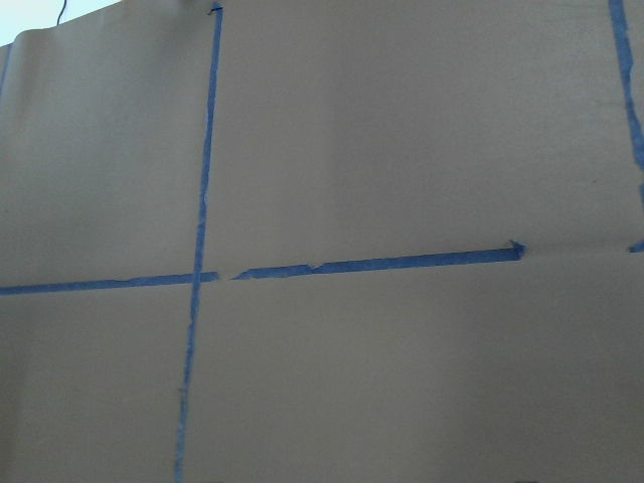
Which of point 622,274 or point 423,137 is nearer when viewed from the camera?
point 622,274

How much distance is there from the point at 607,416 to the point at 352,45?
1.283 ft

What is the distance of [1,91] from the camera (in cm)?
70.5

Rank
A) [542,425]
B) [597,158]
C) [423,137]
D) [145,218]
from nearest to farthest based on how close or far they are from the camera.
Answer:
[542,425]
[597,158]
[423,137]
[145,218]

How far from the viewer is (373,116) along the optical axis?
445 millimetres

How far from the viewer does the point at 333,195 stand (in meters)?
0.440

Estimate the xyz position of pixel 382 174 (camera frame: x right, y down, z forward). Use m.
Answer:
(0.054, -0.060, 0.425)

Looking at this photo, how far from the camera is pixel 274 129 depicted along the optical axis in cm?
48.6

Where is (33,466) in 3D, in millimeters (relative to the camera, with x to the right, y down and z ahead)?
(-310, 242, 494)

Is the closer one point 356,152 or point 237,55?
point 356,152

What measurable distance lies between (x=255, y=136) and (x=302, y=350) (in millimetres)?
230

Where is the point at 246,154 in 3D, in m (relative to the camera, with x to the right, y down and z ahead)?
(-0.082, -0.090, 0.492)

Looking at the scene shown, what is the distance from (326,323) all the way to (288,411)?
82 millimetres

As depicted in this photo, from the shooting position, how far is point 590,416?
32.0cm

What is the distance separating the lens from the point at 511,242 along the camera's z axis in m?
0.368

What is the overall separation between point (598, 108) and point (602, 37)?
0.064 metres

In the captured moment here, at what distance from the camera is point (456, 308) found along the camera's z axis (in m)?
0.371

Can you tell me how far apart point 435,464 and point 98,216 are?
1.482 feet

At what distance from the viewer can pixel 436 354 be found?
0.368m

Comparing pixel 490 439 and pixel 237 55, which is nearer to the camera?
pixel 490 439

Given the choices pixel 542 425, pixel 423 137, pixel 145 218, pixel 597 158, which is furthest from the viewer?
pixel 145 218

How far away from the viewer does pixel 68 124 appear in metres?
0.621
